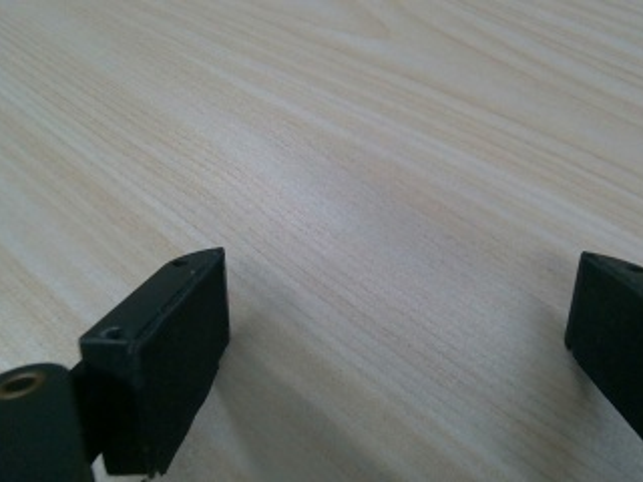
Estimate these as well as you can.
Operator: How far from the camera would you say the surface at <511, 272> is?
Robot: Close to 111 mm.
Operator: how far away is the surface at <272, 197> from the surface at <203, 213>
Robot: Roughly 20 mm in a straight line.
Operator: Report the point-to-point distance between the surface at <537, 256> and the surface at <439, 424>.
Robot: I get 52 mm.
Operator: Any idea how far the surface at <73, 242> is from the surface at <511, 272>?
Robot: I'd say 119 mm.
